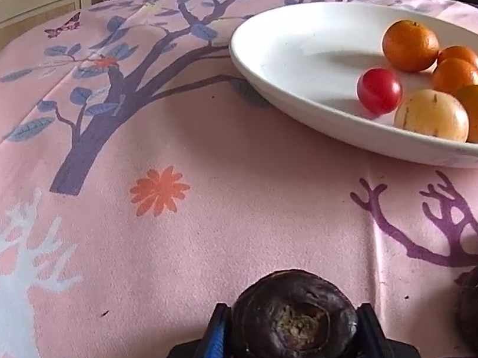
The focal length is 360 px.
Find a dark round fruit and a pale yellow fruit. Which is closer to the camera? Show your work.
Dark round fruit: at (292, 333), depth: about 10.4 cm
Pale yellow fruit: at (430, 113), depth: about 16.4 cm
Depths: 10.4 < 16.4
Closer to the camera: dark round fruit
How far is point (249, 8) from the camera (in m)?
0.37
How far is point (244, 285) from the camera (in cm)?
14.4
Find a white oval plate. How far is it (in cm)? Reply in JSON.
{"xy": [305, 57], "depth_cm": 27.1}
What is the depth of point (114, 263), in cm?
14.7
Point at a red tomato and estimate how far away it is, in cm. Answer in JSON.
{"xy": [377, 86], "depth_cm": 20.1}
